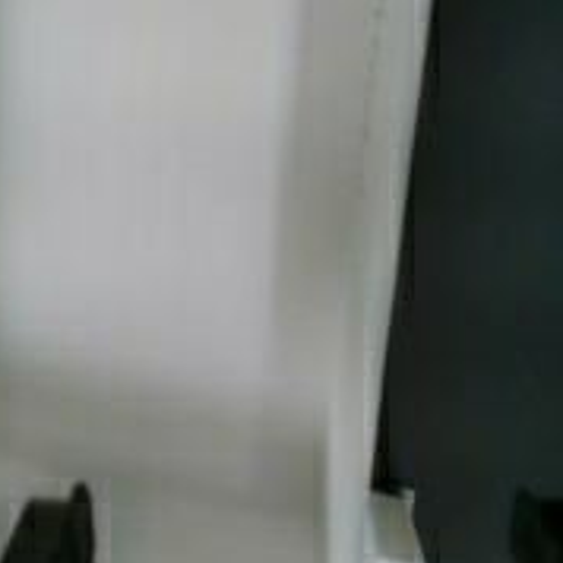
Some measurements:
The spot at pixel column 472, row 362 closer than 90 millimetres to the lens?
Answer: no
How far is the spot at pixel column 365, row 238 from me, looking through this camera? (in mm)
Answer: about 211 millimetres
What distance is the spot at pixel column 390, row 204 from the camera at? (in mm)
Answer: about 210 millimetres
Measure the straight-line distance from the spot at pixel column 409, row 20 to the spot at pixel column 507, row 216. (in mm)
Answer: about 63 millimetres
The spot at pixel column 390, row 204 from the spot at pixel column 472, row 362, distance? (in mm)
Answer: about 56 millimetres
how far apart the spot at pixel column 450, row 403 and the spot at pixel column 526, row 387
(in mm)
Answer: about 33 millimetres
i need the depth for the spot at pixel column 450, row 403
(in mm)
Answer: about 227 millimetres
